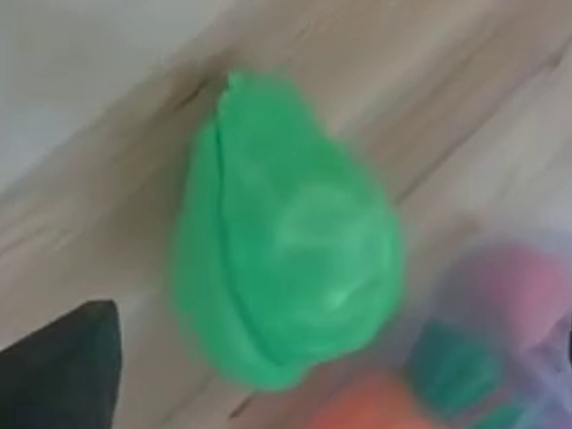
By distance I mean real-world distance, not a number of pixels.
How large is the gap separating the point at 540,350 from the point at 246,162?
94 mm

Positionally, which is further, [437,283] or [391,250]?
[437,283]

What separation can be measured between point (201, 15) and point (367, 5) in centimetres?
4.3

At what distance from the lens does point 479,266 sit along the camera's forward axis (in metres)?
0.223

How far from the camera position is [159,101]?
0.158 metres

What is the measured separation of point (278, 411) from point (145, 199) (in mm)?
83

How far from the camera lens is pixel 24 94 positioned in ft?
0.463

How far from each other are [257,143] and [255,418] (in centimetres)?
9.7

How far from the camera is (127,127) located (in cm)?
15.6

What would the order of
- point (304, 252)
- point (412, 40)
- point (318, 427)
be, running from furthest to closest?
point (318, 427), point (412, 40), point (304, 252)

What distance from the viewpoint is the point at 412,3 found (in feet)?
0.606

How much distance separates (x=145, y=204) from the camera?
16.5 centimetres

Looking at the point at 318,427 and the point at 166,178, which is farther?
the point at 318,427

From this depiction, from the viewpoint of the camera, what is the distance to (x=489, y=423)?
0.604 feet

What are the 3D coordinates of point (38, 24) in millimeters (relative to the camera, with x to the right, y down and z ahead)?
(-45, -35, 138)

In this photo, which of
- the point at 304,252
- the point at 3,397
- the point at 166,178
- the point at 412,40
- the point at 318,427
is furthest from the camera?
the point at 318,427

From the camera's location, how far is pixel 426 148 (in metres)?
0.207

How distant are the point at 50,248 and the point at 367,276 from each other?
6.6cm

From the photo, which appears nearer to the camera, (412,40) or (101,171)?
(101,171)

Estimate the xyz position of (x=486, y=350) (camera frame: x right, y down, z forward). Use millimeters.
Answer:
(52, 35, 197)

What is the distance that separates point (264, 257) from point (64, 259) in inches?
1.87

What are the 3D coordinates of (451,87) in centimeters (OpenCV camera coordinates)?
(4.4, -3.4, 20.4)

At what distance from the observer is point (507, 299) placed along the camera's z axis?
20.6cm
